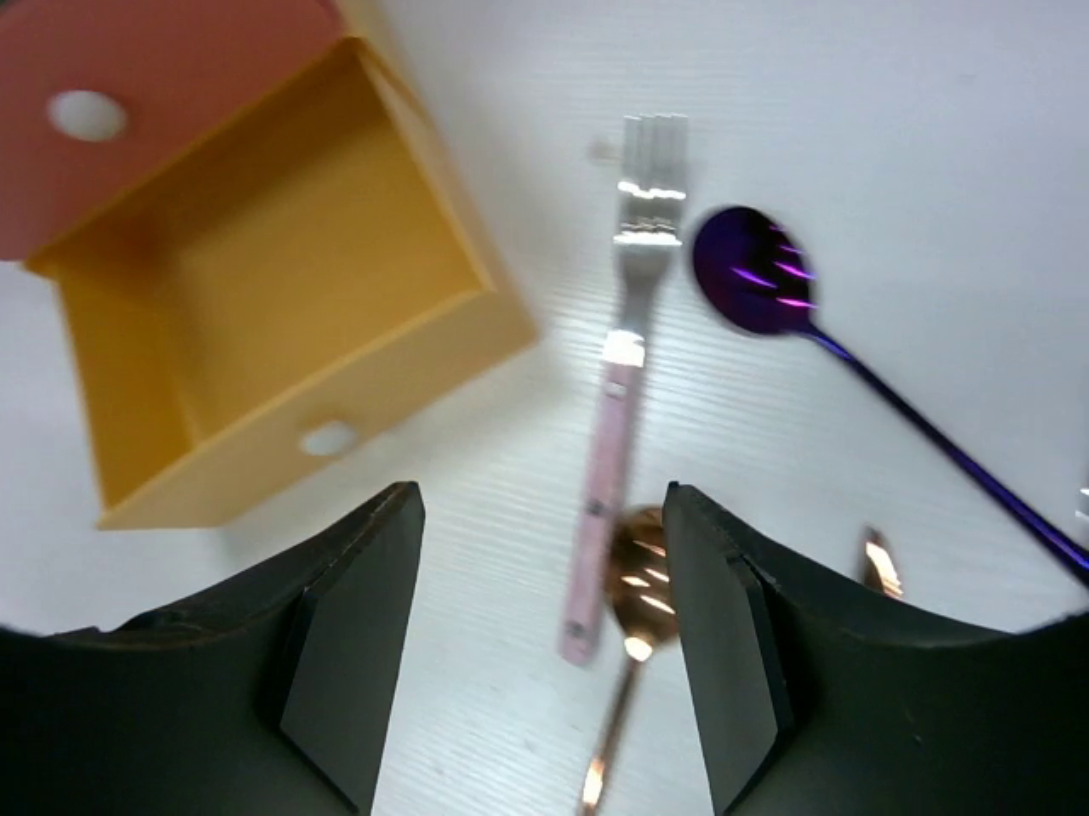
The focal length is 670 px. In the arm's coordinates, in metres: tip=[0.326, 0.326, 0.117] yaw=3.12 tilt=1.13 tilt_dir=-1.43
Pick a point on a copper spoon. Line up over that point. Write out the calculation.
Copper spoon: pixel (637, 578)
Where the gripper would land: (631, 525)
Gap right in the image ≈ 0.001 m
Gap up in the image ≈ -0.018 m
Image right, in the arm's axes = (cos(yaw), sin(yaw)) = (cos(3.12), sin(3.12)) = (-1.000, 0.022)
Image up, in the arm's axes = (-sin(yaw), cos(yaw)) = (-0.022, -1.000)
Move = gap right × image right + gap up × image up = 0.001 × (-1.000, 0.022) + (-0.018) × (-0.022, -1.000) = (-0.001, 0.018) m
New position = tip + move = (0.326, 0.326) + (-0.001, 0.018) = (0.325, 0.344) m
Length of the move = √((-0.001)² + 0.018²) = 0.018 m
Lined up before the move (within 0.02 m)? 0.018 < 0.02, so yes
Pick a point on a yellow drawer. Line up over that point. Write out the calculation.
Yellow drawer: pixel (300, 279)
Where the gripper would land: (631, 525)
Gap right in the image ≈ -0.166 m
Gap up in the image ≈ 0.125 m
Image right, in the arm's axes = (cos(yaw), sin(yaw)) = (cos(3.12), sin(3.12)) = (-1.000, 0.022)
Image up, in the arm's axes = (-sin(yaw), cos(yaw)) = (-0.022, -1.000)
Move = gap right × image right + gap up × image up = -0.166 × (-1.000, 0.022) + 0.125 × (-0.022, -1.000) = (0.163, -0.129) m
New position = tip + move = (0.326, 0.326) + (0.163, -0.129) = (0.489, 0.197) m
Length of the move = √(0.163² + (-0.129)²) = 0.208 m
Lined up before the move (within 0.02 m)? 0.208 ≥ 0.02, so no
